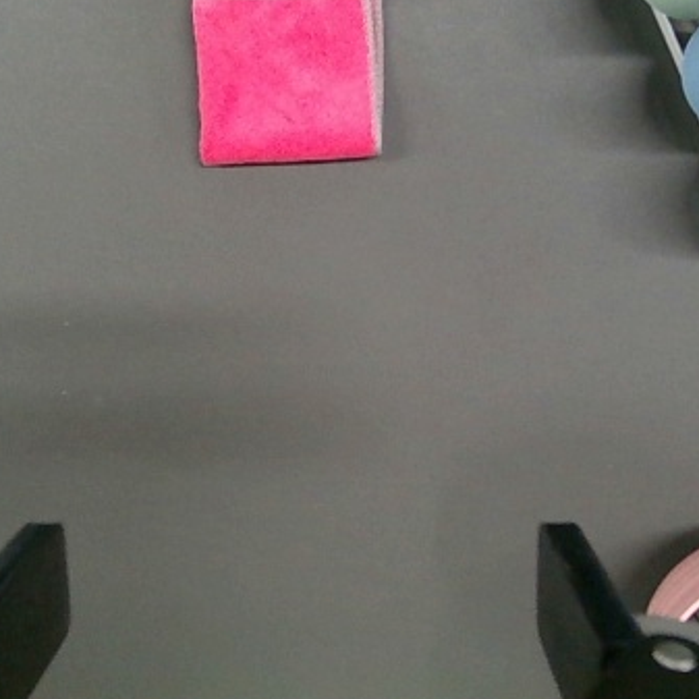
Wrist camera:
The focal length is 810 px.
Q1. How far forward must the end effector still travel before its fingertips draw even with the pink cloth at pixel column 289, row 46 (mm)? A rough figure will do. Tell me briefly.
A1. That'd be 371 millimeters.

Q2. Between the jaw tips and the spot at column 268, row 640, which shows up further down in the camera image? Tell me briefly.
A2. In the camera image, the spot at column 268, row 640 appears further down.

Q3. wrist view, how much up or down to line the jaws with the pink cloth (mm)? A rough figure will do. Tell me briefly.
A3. Jog 160 millimeters up.

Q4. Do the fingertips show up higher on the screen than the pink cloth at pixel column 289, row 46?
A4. No.

